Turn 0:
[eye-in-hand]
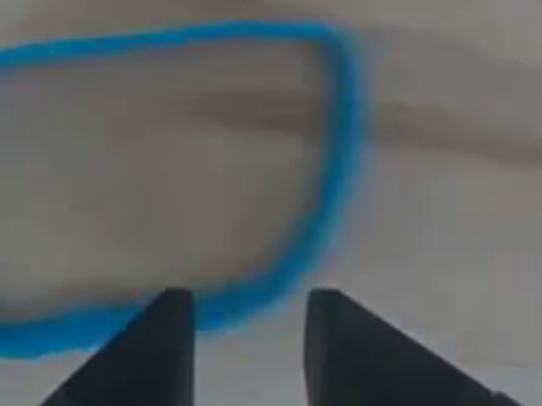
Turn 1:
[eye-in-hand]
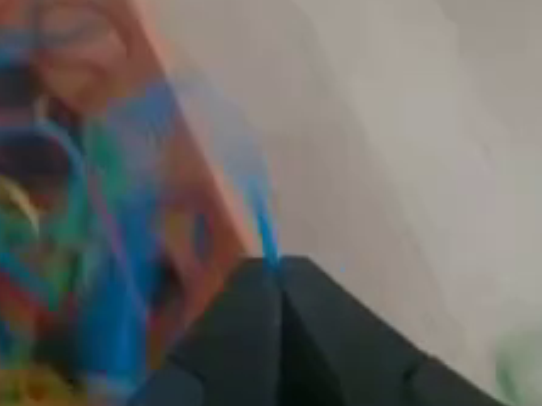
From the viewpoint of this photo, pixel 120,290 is 26.4 cm away.
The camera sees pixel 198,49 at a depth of 29.3 cm.
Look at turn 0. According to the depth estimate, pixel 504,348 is 13.5 cm from the camera.
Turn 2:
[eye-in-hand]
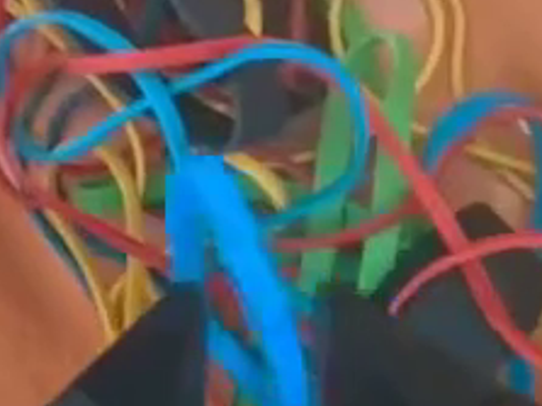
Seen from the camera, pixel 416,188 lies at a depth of 15.3 cm.
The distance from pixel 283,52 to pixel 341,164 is 3.0 cm.
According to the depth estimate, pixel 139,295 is 18.0 cm from the camera.
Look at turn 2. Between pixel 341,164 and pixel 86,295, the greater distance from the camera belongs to pixel 86,295.
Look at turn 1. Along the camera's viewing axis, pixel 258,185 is 28.3 cm out.
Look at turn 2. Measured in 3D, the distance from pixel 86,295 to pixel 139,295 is 1.7 cm.
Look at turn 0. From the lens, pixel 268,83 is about 11.0 cm away.
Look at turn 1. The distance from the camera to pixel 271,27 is 29.4 cm.
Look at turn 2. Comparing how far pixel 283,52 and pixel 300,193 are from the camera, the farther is pixel 300,193.
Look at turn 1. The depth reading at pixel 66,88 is 28.0 cm.
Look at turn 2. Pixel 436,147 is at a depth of 16.3 cm.
